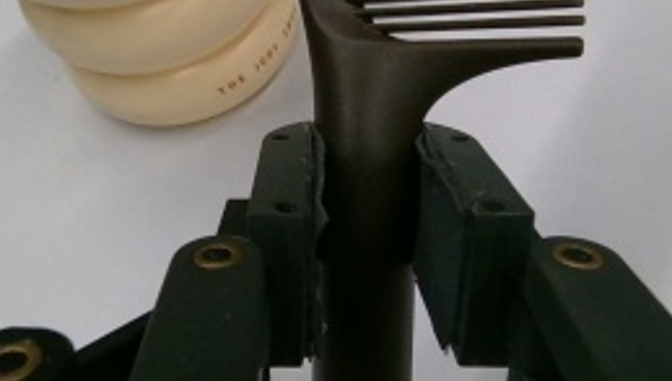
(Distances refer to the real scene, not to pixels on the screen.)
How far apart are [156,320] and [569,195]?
0.555 ft

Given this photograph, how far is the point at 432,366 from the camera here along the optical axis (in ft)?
0.569

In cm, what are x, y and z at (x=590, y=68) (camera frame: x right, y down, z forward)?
(10.1, -4.9, 22.3)

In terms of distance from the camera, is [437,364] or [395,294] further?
[437,364]

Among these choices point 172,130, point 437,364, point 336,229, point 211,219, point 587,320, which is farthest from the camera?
point 172,130

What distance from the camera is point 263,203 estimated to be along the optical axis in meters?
0.079

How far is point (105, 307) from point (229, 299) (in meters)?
0.150

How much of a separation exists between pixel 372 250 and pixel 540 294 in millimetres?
34

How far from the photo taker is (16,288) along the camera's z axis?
202 mm

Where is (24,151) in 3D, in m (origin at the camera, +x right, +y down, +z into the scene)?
(-0.133, -0.017, 0.236)

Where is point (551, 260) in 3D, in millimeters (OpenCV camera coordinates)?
(27, 9, 72)

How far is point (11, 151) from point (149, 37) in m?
0.099

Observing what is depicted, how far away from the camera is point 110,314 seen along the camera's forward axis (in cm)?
19.3

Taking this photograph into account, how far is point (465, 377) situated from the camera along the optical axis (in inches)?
6.71

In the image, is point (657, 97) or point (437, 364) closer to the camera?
point (437, 364)

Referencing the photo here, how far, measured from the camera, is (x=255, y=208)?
3.06 inches

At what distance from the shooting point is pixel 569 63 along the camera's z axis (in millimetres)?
225

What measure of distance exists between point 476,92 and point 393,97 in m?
0.140

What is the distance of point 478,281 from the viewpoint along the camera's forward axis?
78mm

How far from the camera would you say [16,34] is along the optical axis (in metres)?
0.278

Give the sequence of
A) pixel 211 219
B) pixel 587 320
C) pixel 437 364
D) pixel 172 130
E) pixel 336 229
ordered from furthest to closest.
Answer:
1. pixel 172 130
2. pixel 211 219
3. pixel 437 364
4. pixel 336 229
5. pixel 587 320

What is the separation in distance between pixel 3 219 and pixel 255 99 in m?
0.110
